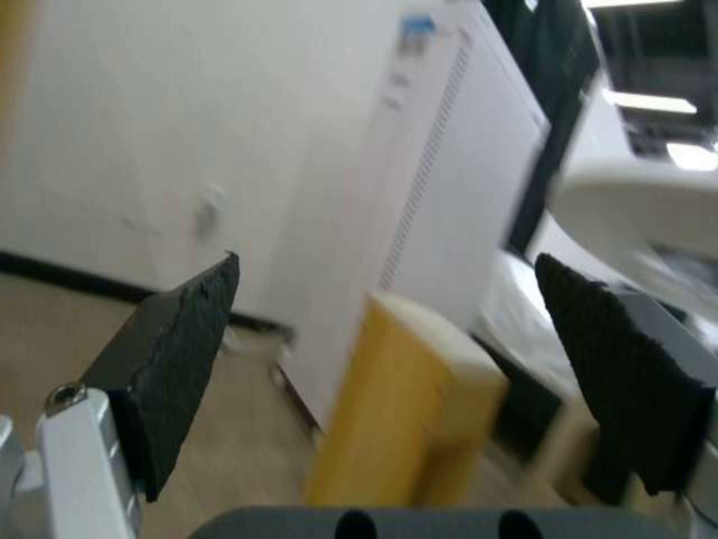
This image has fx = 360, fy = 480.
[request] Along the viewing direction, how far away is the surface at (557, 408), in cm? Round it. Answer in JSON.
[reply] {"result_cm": 169}
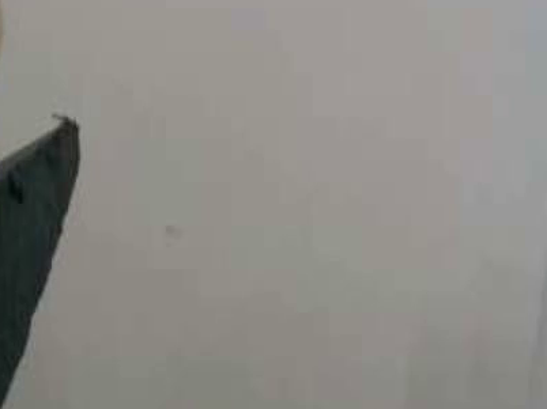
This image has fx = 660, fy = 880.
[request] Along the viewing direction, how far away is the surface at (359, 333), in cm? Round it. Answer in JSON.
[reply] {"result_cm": 119}
